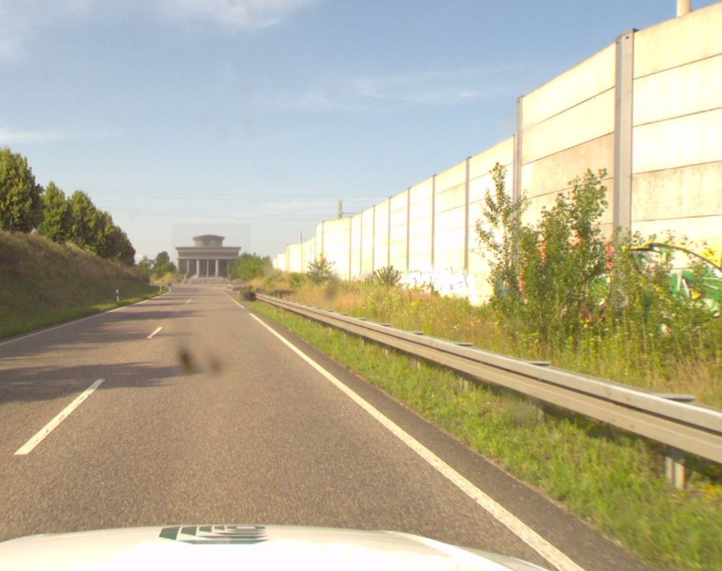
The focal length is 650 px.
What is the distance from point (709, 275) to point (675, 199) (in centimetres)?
486

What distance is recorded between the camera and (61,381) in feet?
30.1

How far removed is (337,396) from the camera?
8.68m

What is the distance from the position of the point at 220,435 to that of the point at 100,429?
1243 mm

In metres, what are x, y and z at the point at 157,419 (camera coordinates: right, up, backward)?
(-2.26, -1.45, -6.79)

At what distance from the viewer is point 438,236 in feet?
115

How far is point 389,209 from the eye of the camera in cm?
4609

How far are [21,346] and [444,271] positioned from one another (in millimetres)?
23219

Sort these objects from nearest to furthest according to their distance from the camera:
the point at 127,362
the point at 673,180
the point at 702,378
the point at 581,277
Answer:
the point at 702,378, the point at 127,362, the point at 581,277, the point at 673,180

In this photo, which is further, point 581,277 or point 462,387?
point 581,277

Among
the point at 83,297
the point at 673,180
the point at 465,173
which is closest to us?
the point at 673,180

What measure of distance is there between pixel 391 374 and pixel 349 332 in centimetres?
643

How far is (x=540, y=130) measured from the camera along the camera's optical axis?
19564mm

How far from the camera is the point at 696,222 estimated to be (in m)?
14.6

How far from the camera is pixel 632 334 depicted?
11.5 m

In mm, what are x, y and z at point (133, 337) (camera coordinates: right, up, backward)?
(-6217, -1416, -16680)

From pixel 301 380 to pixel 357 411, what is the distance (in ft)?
7.80

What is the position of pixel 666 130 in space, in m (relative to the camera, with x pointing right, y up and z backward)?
(5.89, 3.12, -15.11)

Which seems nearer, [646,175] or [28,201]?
[646,175]

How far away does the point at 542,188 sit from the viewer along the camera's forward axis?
19.4 metres

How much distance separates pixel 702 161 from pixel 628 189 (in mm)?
1488

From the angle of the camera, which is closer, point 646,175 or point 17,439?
point 17,439

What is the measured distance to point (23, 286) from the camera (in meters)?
31.7
